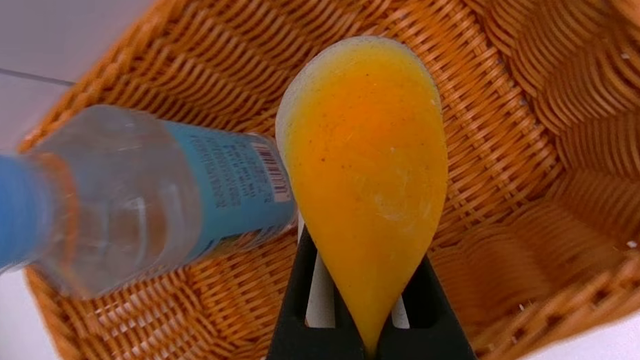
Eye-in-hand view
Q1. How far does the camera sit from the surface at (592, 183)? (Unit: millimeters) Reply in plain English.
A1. The range from the camera to the surface at (592, 183) is 178 mm.

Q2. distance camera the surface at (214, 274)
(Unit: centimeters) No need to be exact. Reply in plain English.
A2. The surface at (214, 274) appears at a camera distance of 28 cm.

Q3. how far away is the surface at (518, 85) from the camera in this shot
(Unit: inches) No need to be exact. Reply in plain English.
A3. In camera coordinates, the surface at (518, 85) has a depth of 8 in.

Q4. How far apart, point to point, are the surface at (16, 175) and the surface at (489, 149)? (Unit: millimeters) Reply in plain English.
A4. The direct distance between the surface at (16, 175) and the surface at (489, 149) works out to 192 mm.

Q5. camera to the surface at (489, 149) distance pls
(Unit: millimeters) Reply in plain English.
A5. The distance between the lens and the surface at (489, 149) is 219 mm.

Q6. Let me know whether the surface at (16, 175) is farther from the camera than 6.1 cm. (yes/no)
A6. Yes.

